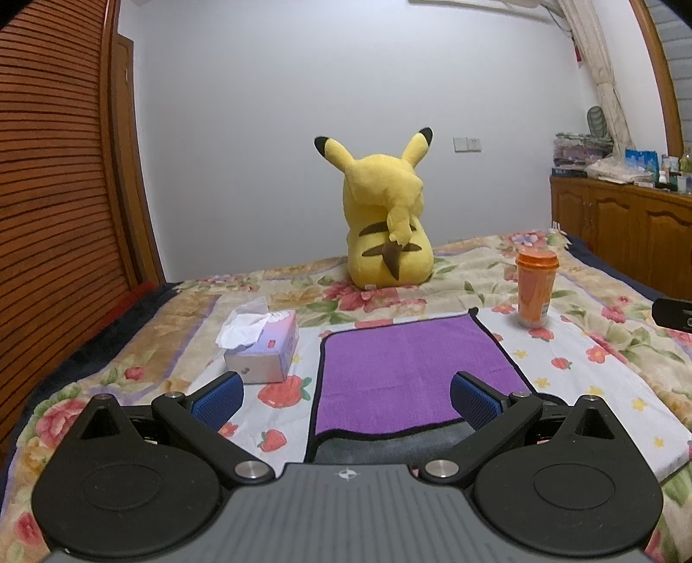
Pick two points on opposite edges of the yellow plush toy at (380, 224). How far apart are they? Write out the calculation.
Actual size ≈ 35.4 cm
Opposite edges: (374, 154), (386, 286)
Size in pixels = √((386 - 374)² + (286 - 154)²) = 133 px
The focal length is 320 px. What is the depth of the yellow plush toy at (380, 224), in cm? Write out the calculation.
Depth = focal length × actual size / size in pixels = 320 × 35.4 / 133 = 85.2 cm
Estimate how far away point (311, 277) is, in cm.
103.2
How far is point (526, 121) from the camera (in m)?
1.581
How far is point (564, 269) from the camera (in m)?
0.830
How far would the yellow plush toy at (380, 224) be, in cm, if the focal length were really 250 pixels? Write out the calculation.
Depth = focal length × actual size / size in pixels = 250 × 35.4 / 133 = 66.5 cm
